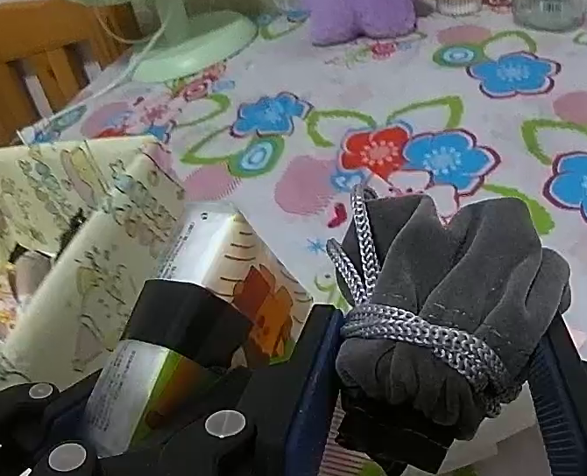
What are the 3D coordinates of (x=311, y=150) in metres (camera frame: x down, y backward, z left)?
(-0.068, -0.415, -0.013)

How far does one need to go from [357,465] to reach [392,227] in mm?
145

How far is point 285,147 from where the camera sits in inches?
16.76

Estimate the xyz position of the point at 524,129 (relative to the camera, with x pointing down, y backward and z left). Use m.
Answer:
(-0.080, -0.368, -0.170)

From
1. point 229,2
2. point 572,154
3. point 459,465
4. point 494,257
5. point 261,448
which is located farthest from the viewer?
point 229,2

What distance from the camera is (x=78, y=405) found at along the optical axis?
13.0cm

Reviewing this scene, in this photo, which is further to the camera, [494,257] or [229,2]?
[229,2]

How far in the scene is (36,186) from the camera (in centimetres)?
33.7

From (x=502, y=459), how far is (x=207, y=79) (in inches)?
19.66

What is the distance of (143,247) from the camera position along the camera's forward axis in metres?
0.266

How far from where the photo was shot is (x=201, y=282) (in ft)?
0.447

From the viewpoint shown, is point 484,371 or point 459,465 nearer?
point 484,371

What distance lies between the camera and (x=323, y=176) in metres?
0.387

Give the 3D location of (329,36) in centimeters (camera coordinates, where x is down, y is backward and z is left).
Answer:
(-21.9, -56.0, -3.4)

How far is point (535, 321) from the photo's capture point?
0.099m

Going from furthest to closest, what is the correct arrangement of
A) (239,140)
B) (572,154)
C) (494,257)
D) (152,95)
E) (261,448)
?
(152,95)
(239,140)
(572,154)
(494,257)
(261,448)

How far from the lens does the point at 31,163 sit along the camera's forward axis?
1.071 feet

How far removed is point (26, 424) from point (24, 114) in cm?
97.6

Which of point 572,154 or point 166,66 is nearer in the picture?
point 572,154

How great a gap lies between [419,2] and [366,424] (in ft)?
1.909

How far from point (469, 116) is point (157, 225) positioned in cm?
25.7

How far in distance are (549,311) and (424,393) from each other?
0.102 feet

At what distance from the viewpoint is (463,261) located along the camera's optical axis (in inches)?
4.30
